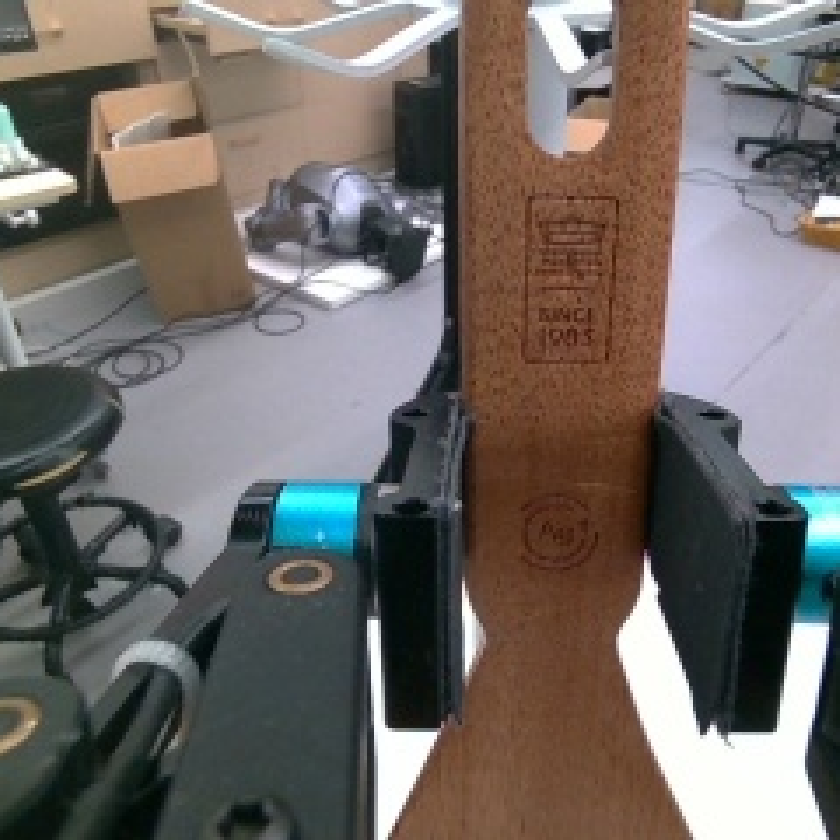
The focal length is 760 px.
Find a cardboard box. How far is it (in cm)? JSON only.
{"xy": [166, 183], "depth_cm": 190.6}
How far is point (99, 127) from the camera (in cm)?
212.8
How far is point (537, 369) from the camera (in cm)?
9.3
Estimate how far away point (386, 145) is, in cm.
322.1
